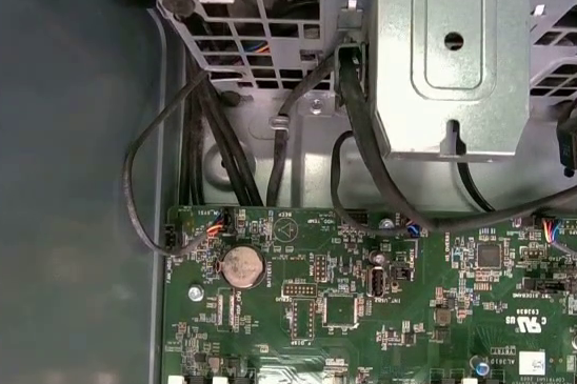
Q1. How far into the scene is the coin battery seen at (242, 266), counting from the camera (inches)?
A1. 8.0 inches

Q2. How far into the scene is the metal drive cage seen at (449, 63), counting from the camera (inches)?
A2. 5.1 inches

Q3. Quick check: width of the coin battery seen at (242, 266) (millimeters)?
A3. 20 millimeters

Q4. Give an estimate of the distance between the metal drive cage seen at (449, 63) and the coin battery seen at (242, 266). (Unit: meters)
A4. 0.127 meters

